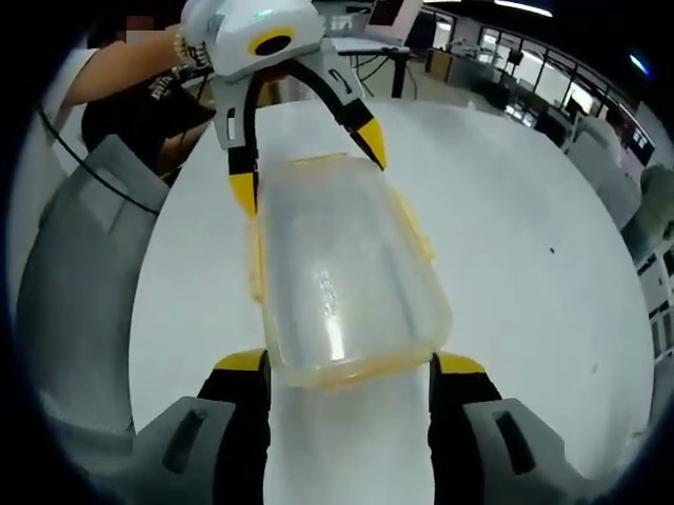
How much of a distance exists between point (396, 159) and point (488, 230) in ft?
0.554

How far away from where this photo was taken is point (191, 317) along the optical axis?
181 millimetres

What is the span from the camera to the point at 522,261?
221 mm

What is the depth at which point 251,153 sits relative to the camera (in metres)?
0.153

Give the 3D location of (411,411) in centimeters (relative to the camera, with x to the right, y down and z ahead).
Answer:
(5.4, 12.8, 14.6)

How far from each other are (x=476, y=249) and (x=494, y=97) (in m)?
5.257

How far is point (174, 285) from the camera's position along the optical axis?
198 millimetres

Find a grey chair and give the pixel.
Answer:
(85, 273)

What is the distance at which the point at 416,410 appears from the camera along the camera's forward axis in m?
0.146

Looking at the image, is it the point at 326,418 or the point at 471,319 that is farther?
the point at 471,319

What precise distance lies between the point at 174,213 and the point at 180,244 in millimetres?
73

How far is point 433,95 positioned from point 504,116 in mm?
1539

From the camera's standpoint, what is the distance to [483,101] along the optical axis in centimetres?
295.5

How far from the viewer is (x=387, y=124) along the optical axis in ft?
1.230

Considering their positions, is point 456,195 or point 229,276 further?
point 456,195

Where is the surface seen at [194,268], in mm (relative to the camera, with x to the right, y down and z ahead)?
(-169, 14, 209)

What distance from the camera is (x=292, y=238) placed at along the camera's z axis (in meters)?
0.195
